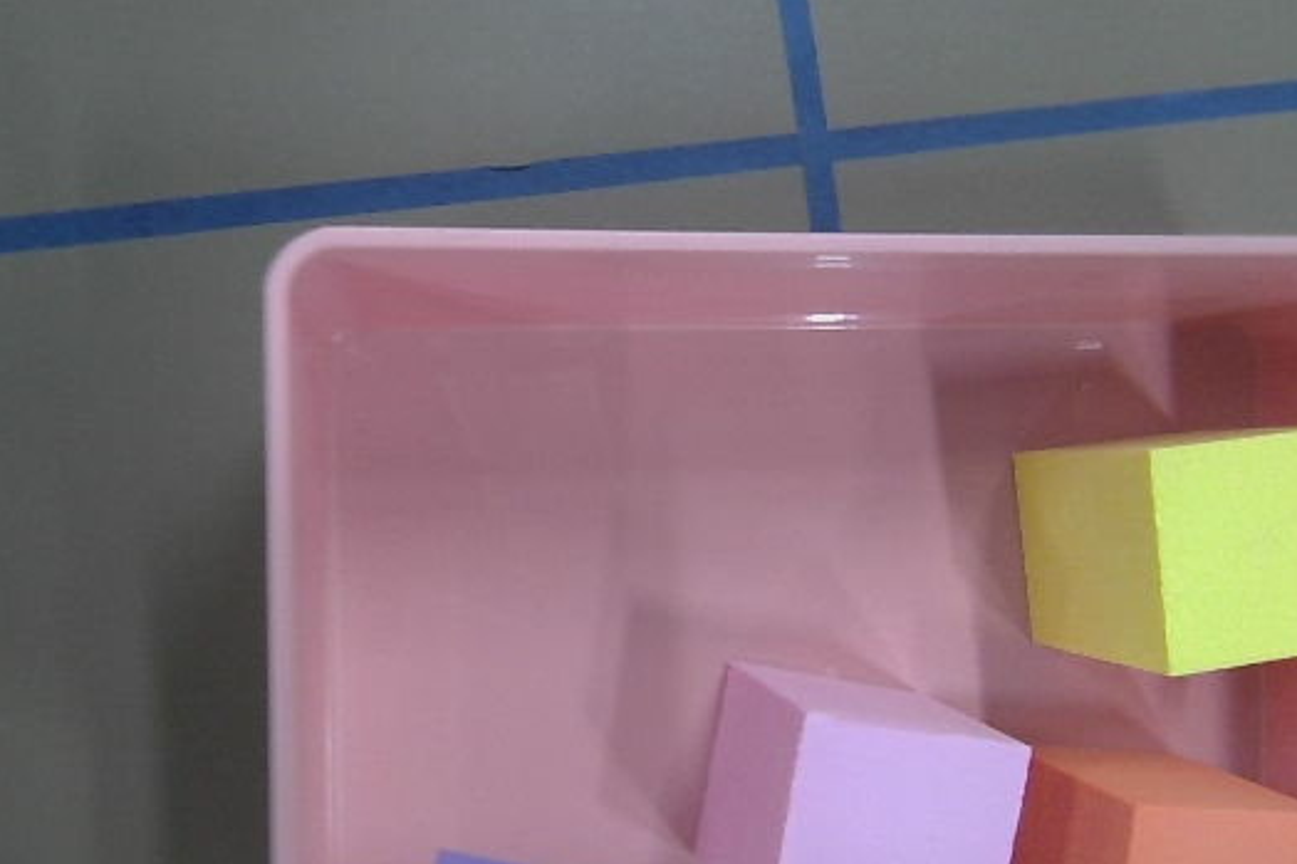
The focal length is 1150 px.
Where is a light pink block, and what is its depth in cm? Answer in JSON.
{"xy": [862, 803], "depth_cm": 28.2}
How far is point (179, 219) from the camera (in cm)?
32.1
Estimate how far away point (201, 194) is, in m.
0.322
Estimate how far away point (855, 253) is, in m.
0.248
